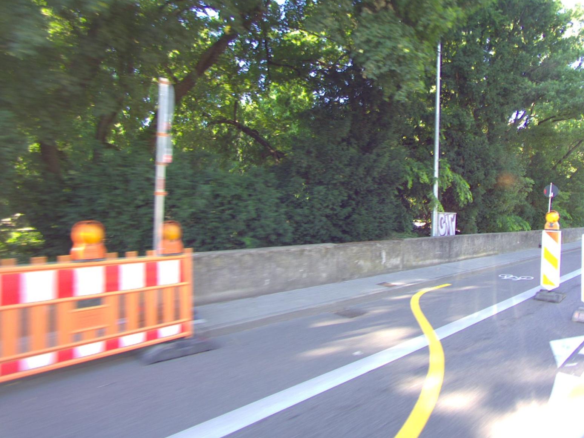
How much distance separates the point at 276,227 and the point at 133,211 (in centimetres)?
282

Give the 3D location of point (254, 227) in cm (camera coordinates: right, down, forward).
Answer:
(-76, 16, 759)

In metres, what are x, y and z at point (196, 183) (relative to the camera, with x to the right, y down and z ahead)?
(-1.81, -0.65, 7.16)

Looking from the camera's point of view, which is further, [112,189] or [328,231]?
[328,231]

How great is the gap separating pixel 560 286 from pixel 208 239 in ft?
23.5

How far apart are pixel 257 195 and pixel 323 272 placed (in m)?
2.04

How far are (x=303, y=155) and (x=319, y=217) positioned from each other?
5.07ft

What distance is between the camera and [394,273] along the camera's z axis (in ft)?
29.1

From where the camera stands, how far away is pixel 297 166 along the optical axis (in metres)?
10.3

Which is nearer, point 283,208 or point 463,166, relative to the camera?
point 283,208

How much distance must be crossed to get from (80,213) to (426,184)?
10.9 metres

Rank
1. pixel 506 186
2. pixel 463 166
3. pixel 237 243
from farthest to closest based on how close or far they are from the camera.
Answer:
pixel 506 186
pixel 463 166
pixel 237 243

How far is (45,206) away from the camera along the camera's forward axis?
6.34 meters

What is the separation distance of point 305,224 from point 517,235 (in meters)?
10.7

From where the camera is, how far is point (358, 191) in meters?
10.8

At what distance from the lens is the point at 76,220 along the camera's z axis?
618cm

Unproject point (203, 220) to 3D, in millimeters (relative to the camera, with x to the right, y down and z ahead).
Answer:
(-1612, 18, 6894)

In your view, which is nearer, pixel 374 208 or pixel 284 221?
pixel 284 221

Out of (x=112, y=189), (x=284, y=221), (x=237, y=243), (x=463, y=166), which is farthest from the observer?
(x=463, y=166)

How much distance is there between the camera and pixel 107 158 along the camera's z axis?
251 inches

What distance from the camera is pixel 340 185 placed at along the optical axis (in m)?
9.88

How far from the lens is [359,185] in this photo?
10.0m

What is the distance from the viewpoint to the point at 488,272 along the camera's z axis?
10.1 meters
